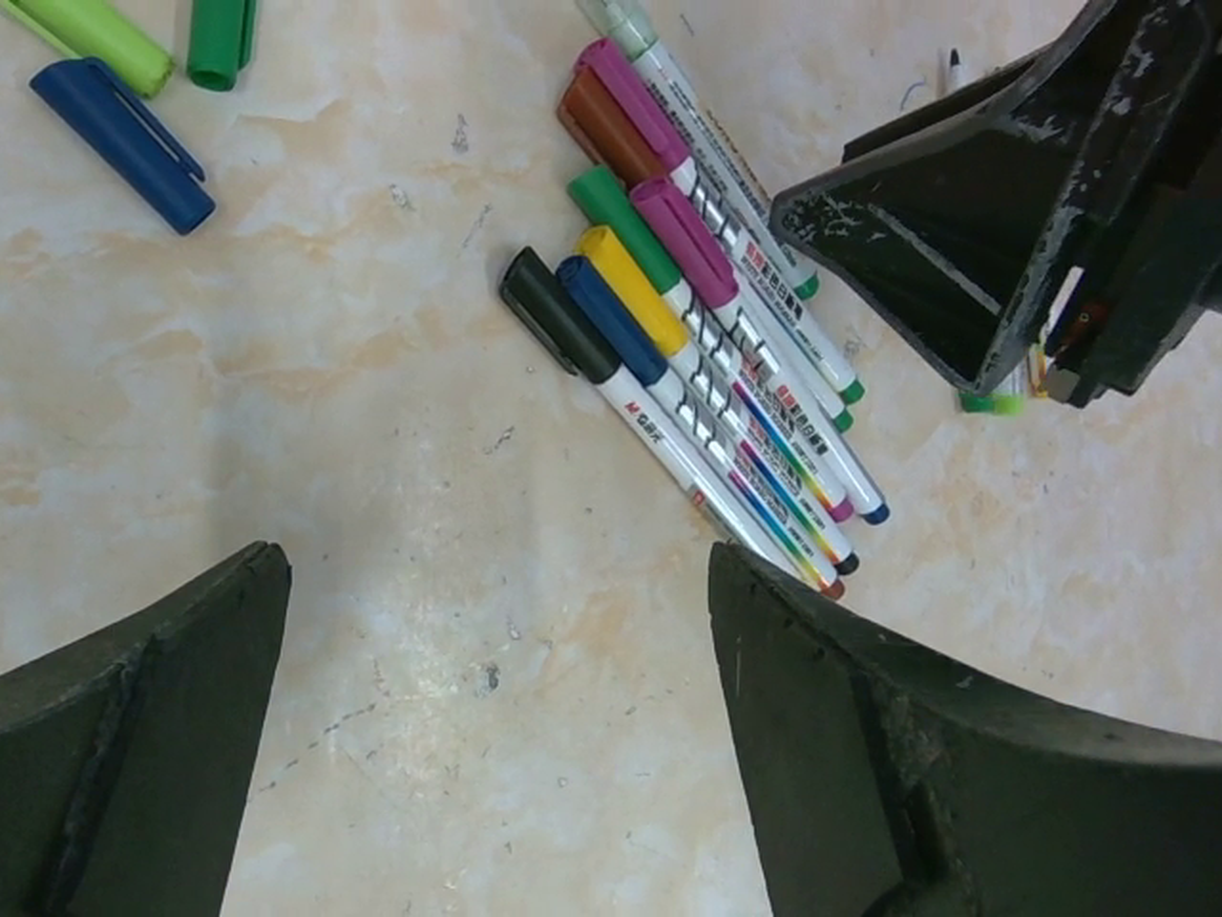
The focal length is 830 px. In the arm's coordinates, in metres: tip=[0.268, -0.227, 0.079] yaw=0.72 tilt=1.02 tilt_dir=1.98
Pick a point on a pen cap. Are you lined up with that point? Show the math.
Pen cap: at (79, 86)
Where the gripper would land if lowered vertically: (380, 554)
Error right in the image ~ -0.072 m
Error up in the image ~ 0.098 m
Image right, in the arm's axes = (cos(yaw), sin(yaw)) = (cos(0.72), sin(0.72)) = (0.752, 0.659)
Image up, in the arm's axes = (-sin(yaw), cos(yaw)) = (-0.659, 0.752)
Move = error right * image right + error up * image up = -0.072 * (0.752, 0.659) + 0.098 * (-0.659, 0.752) = (-0.119, 0.026) m
Goal = tip + move = (0.268, -0.227) + (-0.119, 0.026) = (0.149, -0.201) m
Length of the move = sqrt((-0.119)**2 + 0.026**2) = 0.122 m
Lined up (within 0.02 m)? 0.122 >= 0.02, so no
